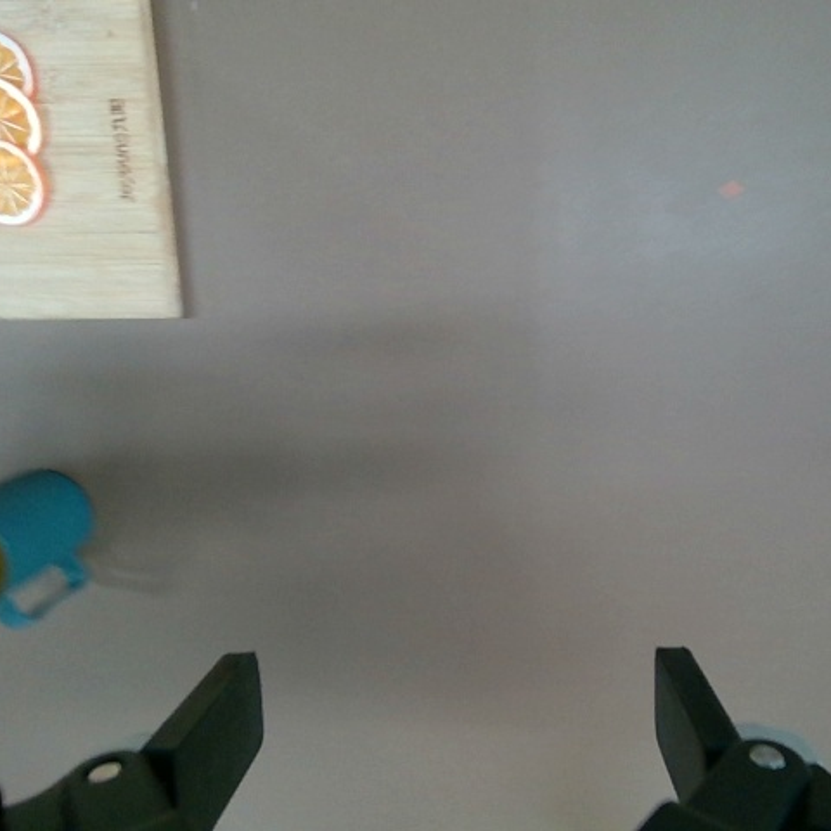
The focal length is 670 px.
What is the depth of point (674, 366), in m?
0.499
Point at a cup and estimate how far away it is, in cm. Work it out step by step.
Location: (16, 535)
Endpoints: (19, 476), (19, 627)
Apparent span = 627 - 476 = 151 px
Actual span: about 11.3 cm
Depth = focal length * actual span / apparent span = 670 * 11.3 / 151 = 50.1 cm
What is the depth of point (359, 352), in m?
0.509
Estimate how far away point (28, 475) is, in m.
0.527
